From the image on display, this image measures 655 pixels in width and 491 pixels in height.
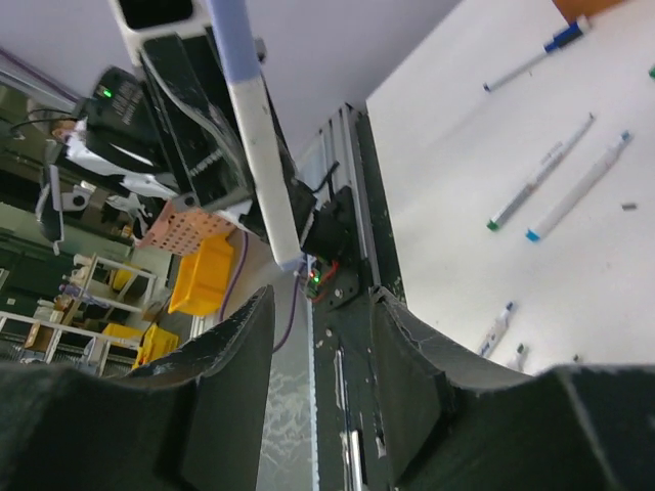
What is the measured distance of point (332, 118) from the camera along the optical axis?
0.773 m

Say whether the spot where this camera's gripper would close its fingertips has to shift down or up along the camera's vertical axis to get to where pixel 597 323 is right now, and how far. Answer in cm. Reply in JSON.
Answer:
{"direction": "down", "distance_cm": 4.0}

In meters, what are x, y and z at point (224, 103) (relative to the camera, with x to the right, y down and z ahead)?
(-0.051, -0.071, 0.198)

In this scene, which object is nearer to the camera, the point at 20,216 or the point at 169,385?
the point at 169,385

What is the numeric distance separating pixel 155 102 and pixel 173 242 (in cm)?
78.4

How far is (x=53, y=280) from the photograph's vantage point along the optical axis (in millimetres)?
4274

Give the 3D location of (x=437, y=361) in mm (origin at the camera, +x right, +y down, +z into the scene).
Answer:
(22, 23, 80)

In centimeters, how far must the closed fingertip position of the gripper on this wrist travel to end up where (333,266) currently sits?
41.1

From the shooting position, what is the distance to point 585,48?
1.251 ft

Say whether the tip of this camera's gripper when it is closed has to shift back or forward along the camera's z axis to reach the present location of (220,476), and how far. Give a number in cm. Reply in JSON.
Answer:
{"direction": "back", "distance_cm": 7.1}

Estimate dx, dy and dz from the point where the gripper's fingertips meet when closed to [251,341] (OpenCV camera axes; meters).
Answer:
(-0.017, 0.007, -0.049)

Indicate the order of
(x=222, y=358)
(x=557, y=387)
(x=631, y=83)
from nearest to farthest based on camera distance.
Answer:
(x=557, y=387)
(x=222, y=358)
(x=631, y=83)

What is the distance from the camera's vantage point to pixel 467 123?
0.476m

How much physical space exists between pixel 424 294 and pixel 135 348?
3.842m

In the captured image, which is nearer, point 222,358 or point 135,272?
point 222,358

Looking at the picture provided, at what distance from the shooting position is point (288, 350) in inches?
23.40

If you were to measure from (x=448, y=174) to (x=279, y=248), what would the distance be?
34.3 cm

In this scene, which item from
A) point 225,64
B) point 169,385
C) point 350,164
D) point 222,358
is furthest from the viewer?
point 350,164

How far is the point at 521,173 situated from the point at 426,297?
0.513ft

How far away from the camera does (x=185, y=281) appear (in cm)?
90.1

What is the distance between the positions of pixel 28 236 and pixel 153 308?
1.603 m

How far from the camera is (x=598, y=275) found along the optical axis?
301 millimetres

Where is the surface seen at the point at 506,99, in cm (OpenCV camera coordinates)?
(19.8, -16.3, 43.9)

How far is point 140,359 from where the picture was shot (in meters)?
3.313

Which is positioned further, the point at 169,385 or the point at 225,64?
the point at 225,64

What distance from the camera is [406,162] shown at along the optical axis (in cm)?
54.1

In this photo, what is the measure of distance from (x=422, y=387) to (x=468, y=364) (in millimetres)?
14
